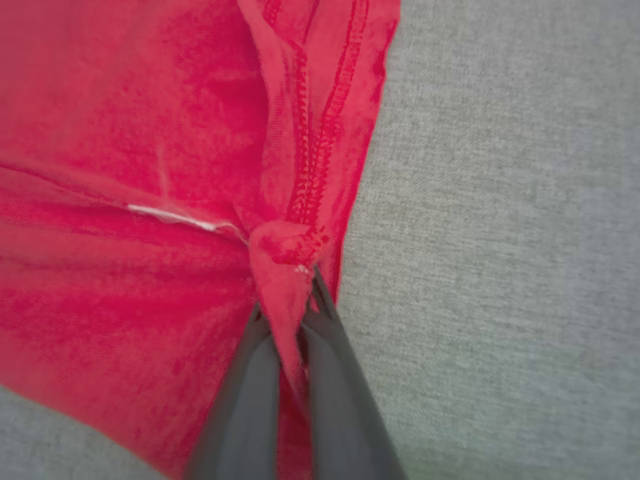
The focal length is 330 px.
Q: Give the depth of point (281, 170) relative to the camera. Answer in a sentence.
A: The distance between the lens and point (281, 170) is 10.2 cm.
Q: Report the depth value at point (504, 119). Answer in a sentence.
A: From the lens, point (504, 119) is about 11.8 cm away.
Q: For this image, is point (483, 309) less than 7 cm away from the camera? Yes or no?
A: No
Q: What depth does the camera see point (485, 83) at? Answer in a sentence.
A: From the viewpoint of this photo, point (485, 83) is 12.1 cm away.
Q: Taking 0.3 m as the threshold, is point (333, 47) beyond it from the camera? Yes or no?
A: No
